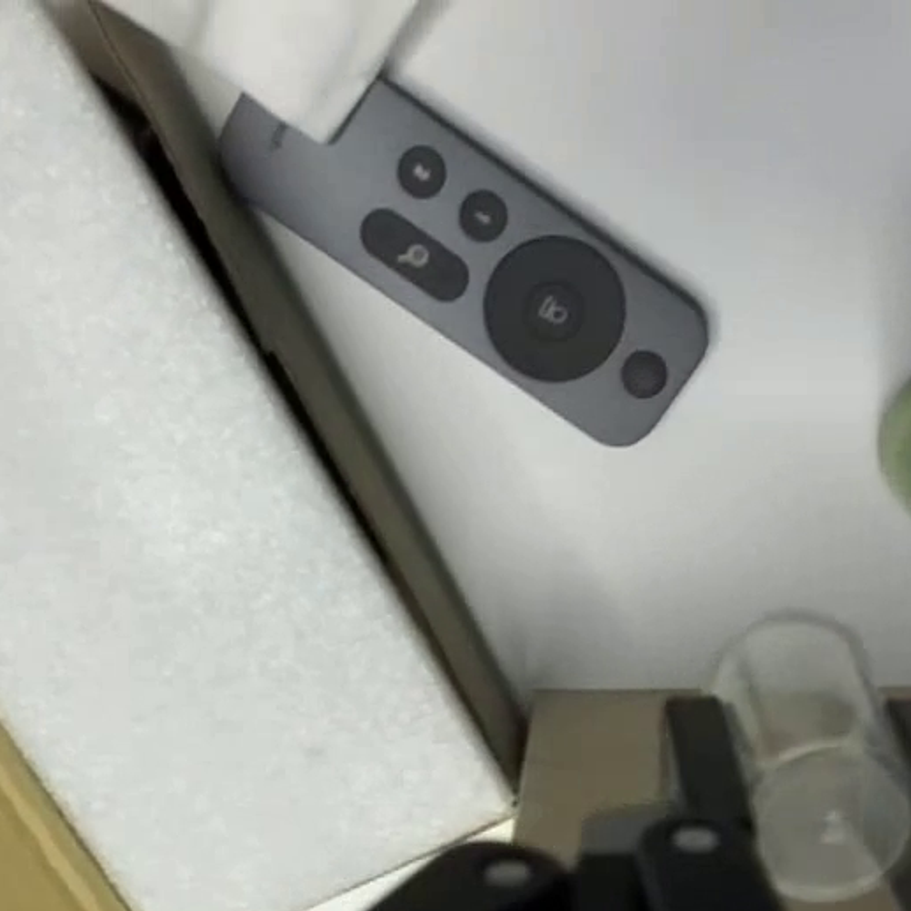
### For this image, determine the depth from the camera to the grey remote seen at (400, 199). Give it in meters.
Estimated at 0.346 meters.

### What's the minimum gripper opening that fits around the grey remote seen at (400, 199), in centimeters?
4.5 centimeters or so.

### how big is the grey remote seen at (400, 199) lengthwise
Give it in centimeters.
About 11.5 centimeters.

